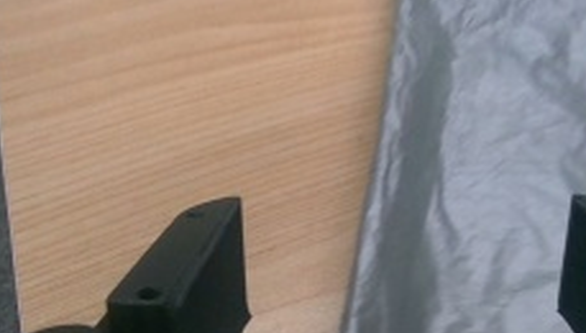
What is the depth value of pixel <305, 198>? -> 6.8 inches
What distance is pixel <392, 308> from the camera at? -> 5.8 inches
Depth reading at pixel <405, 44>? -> 7.9 inches
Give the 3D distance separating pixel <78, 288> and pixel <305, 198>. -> 2.8 inches
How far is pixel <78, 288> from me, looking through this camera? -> 6.4 inches
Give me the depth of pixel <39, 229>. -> 6.8 inches
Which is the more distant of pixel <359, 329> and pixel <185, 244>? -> pixel <359, 329>
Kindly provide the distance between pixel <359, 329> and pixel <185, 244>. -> 3.1 inches
